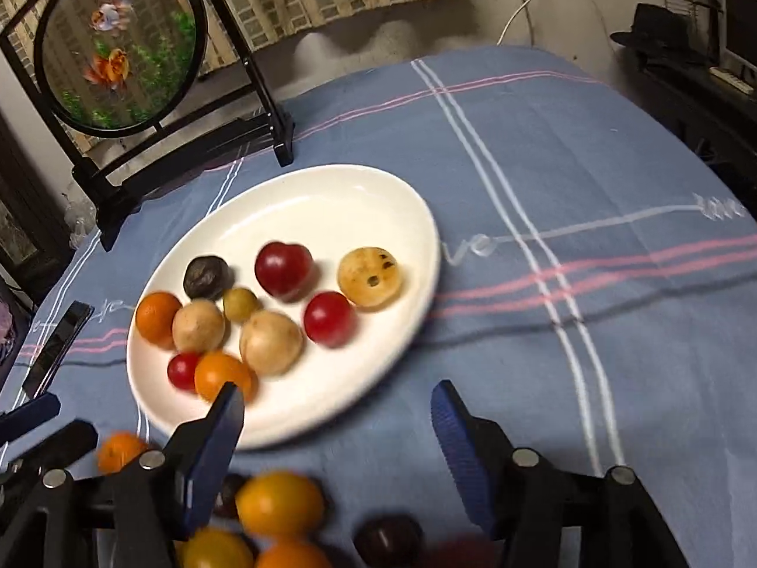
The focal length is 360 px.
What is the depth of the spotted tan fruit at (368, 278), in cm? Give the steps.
Actual span ≈ 3.7 cm
Edge pixels: (344, 295), (395, 260)
Span in pixels = √((395 - 344)² + (295 - 260)²) = 62 px
Depth = focal length · actual span / span in pixels = 360 · 3.7 / 62 = 21.5 cm
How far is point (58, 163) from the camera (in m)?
1.143
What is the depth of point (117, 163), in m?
0.473
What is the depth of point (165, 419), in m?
0.200
